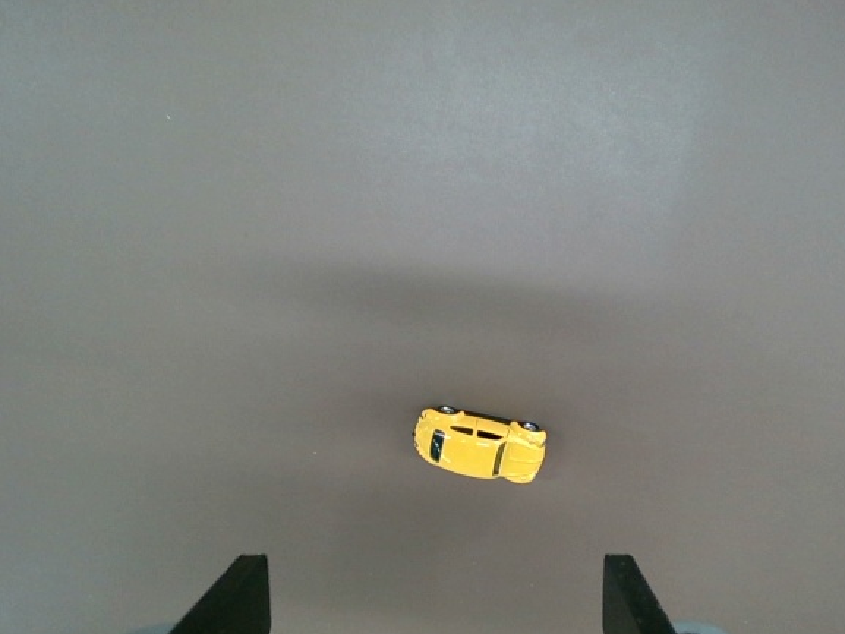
Measured at the fingertips, my distance to the yellow beetle car is 26.9cm.
